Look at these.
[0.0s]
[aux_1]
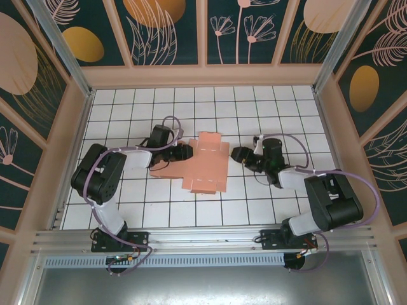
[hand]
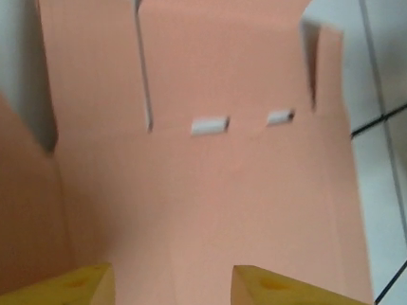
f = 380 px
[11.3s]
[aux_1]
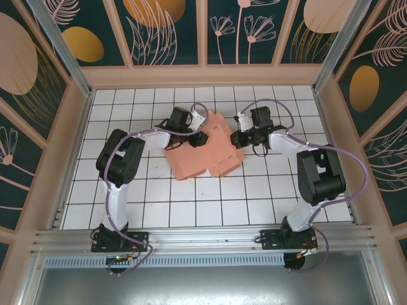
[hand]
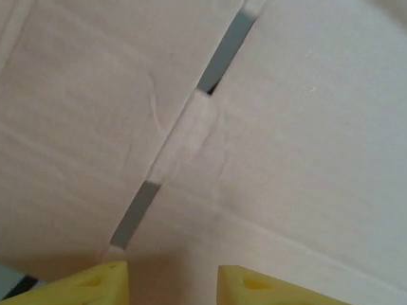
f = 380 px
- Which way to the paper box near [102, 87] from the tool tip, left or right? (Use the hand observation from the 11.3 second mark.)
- Left
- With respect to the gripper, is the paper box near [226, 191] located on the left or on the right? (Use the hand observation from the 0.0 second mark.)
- Right
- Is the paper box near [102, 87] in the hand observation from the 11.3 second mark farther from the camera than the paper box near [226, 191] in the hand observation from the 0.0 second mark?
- No
